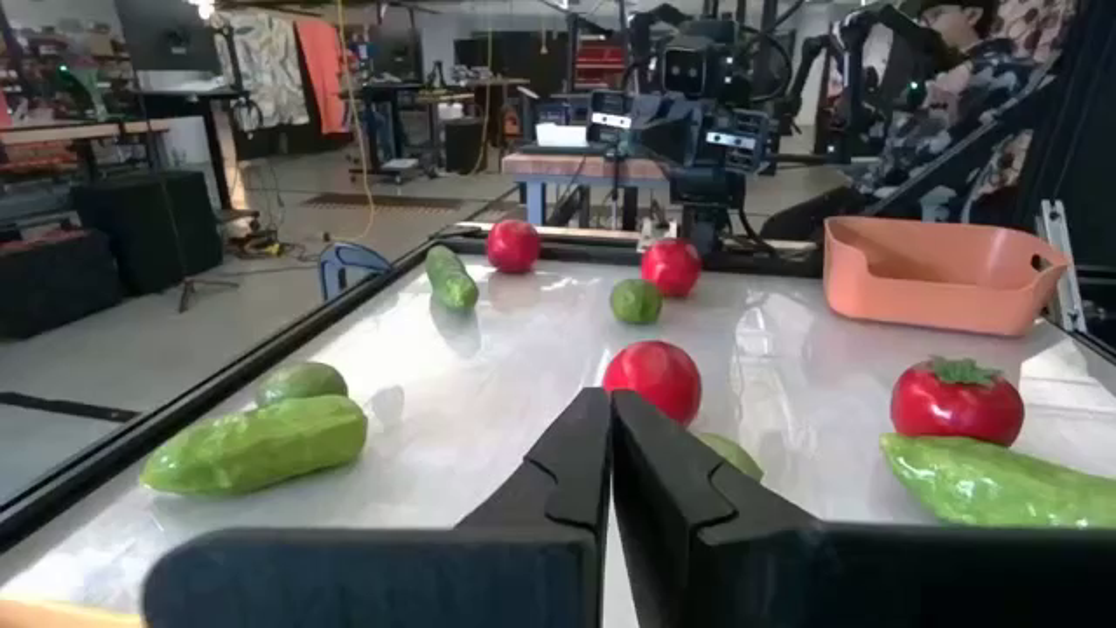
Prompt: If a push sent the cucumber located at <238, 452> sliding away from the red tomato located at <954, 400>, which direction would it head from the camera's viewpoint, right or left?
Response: Left.

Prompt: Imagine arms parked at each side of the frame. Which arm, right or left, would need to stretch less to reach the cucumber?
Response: Left.

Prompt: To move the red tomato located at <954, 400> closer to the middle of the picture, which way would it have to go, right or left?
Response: Left.

